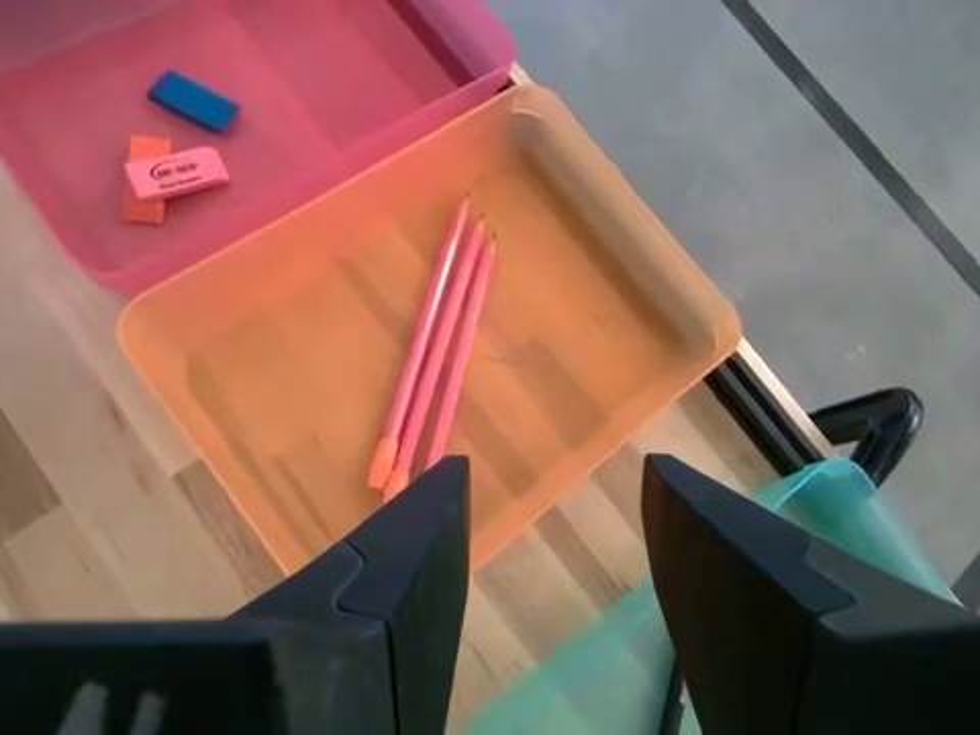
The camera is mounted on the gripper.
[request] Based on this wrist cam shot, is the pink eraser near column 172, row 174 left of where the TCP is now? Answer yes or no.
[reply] Yes
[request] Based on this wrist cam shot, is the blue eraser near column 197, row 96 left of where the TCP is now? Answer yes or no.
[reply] Yes
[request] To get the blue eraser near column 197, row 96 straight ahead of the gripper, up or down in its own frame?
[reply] up
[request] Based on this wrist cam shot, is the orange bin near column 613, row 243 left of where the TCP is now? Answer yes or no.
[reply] No
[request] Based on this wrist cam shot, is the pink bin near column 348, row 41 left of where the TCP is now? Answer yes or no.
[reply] Yes
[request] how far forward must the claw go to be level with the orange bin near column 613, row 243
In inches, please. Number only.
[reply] 12.1
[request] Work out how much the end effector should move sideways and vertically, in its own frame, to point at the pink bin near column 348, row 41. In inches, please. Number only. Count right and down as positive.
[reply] [-4.4, -4.2]
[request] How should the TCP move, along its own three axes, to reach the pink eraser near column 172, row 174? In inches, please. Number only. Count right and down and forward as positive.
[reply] [-7.6, -1.2, 11.1]
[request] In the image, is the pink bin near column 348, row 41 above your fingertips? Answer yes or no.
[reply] Yes
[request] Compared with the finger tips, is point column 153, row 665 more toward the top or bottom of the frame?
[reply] Bottom
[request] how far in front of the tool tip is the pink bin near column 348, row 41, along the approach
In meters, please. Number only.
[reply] 0.380
